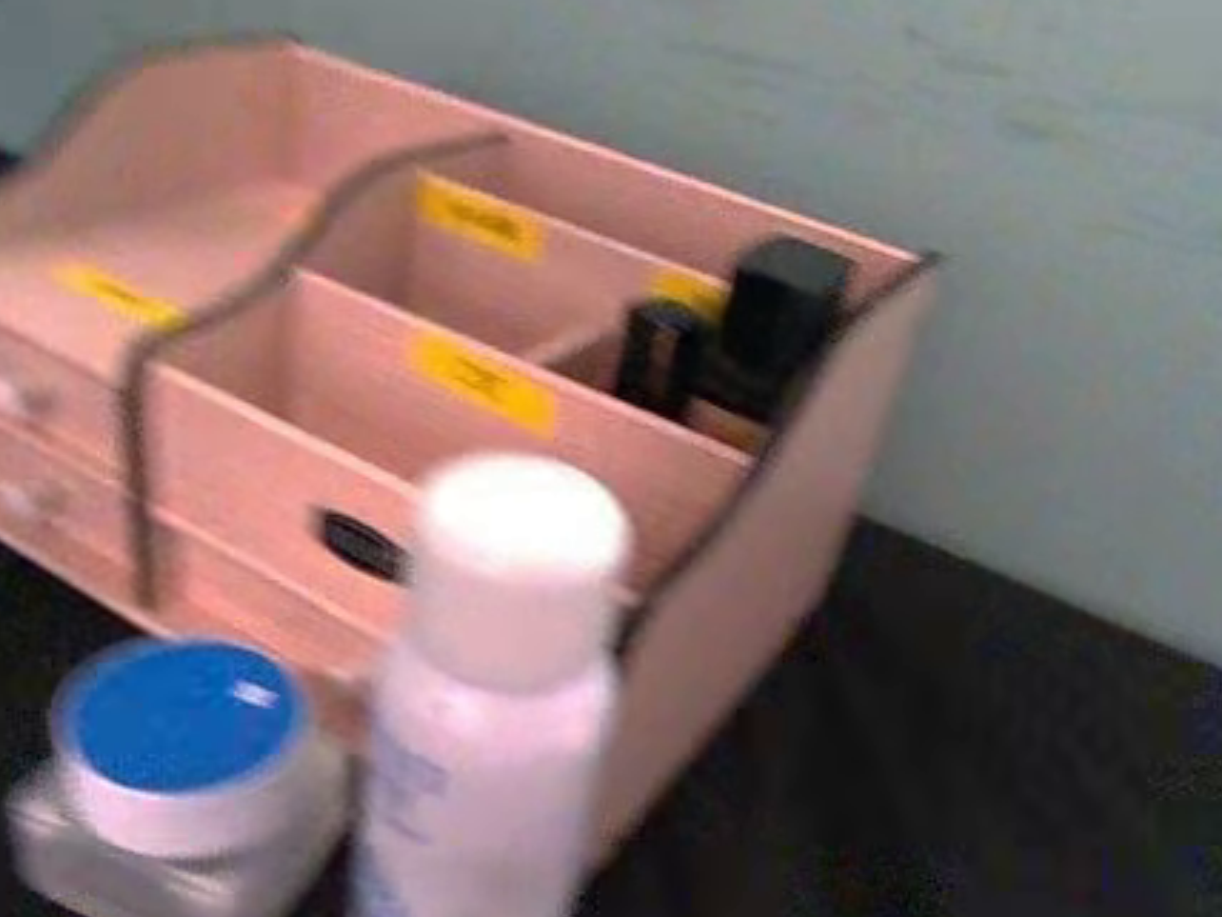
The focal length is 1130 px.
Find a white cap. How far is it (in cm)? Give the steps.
Position in the image: (521, 532)
Edge pixels: (500, 690), (535, 458)
Size in the image = sqrt((535 - 500)**2 + (690 - 458)**2) = 235 px
True size ~ 3.9 cm
Distance from the camera = focal length * true size / size in the image = 1130 * 3.9 / 235 = 18.8 cm
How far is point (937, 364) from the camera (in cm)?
46.9
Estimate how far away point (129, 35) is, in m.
0.602
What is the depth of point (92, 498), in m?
0.360
